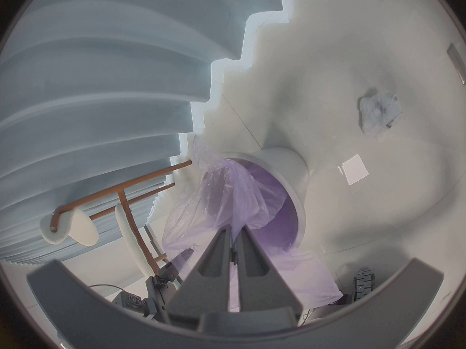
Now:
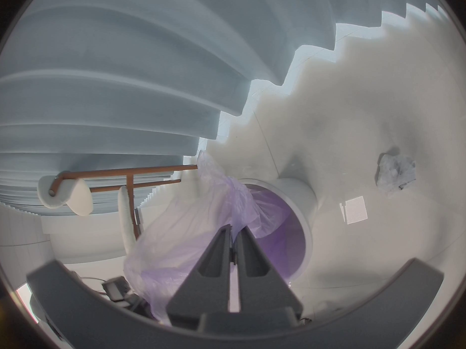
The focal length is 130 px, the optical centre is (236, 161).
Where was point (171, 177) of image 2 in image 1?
[165, 183]
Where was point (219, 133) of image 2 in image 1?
[195, 124]
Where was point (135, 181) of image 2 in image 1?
[129, 197]
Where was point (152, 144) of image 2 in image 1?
[133, 155]
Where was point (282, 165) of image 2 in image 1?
[262, 138]
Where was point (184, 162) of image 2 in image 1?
[172, 163]
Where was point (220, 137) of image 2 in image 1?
[197, 128]
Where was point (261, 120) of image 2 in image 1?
[231, 100]
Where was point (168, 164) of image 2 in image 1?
[157, 168]
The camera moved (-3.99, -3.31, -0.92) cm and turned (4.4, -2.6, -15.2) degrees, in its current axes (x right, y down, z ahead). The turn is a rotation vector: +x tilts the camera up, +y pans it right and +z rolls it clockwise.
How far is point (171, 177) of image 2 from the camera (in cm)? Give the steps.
In image 1: (165, 183)
Lens distortion: too large to triangulate
Estimated depth: about 103.7 cm
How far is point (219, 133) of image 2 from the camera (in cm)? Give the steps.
In image 1: (195, 124)
Lens distortion: small
With the camera's turn undone = (195, 124) rotated by (-4.4, 2.6, 15.2) degrees = (212, 127)
Disparity in x = 212 - 219 = -7 px, too small to triangulate
Estimated depth: about 64.7 cm
